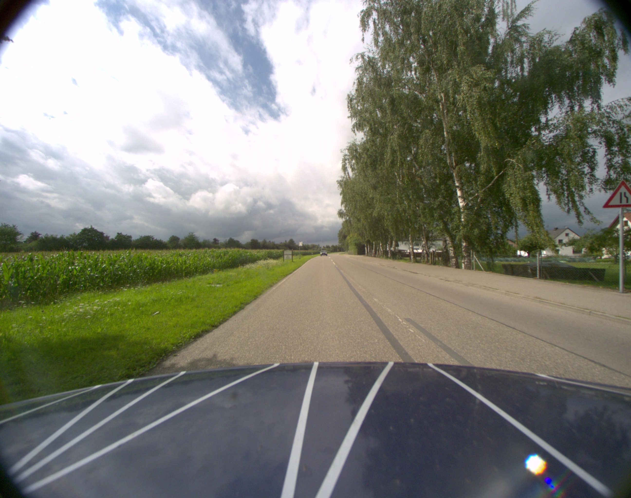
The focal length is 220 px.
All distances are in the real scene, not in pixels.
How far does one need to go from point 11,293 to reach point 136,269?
368cm

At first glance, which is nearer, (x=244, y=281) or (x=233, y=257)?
(x=244, y=281)

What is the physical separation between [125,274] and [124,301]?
6685 mm

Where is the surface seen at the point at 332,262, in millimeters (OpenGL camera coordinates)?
(1869, -1278, -26630)

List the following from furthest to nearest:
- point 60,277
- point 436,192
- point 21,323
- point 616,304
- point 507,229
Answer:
point 436,192 > point 507,229 > point 60,277 > point 616,304 > point 21,323

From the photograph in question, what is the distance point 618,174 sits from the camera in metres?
7.37

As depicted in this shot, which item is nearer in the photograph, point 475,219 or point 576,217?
point 576,217

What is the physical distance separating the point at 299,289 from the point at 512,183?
964cm

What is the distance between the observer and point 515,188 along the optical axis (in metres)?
8.87

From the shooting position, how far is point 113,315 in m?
5.21

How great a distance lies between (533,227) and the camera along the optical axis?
8.31 m

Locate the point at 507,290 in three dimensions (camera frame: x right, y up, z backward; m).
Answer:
(6.44, -1.32, -7.47)

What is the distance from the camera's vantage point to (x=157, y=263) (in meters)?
11.9

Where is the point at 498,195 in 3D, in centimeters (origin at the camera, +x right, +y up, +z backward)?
(854, 262, -1042)

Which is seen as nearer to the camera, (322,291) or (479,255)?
(322,291)

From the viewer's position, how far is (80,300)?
23.6ft

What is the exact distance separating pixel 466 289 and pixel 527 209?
4.63m

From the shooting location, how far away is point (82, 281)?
8614mm

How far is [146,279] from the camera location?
11.3m

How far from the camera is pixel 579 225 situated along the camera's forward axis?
8.11 meters

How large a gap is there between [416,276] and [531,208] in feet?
18.1

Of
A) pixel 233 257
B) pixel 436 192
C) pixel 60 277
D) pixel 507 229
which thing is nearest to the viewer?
pixel 60 277

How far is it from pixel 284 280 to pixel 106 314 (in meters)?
7.78
